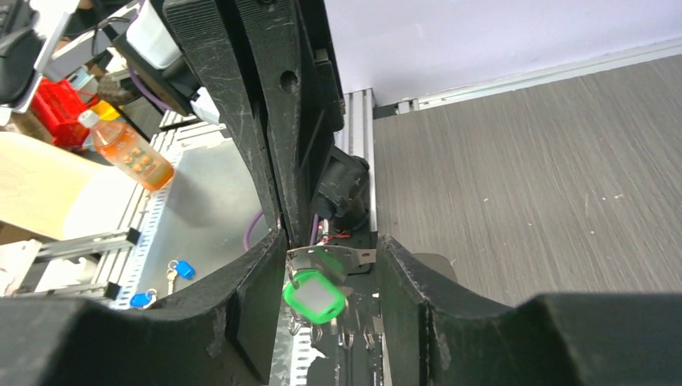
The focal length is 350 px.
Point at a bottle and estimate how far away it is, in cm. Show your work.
Position in the image: (121, 146)
Edge pixels: (110, 163), (137, 134)
Span in pixels = √((137 - 110)² + (163 - 134)²) = 40 px
Physical span ≈ 7.6 cm
Distance = focal length · physical span / span in pixels = 350 · 7.6 / 40 = 66.5 cm
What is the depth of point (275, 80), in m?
0.150
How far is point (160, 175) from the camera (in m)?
0.755
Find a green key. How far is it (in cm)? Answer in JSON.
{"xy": [316, 299], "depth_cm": 17.3}
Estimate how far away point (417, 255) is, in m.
0.509
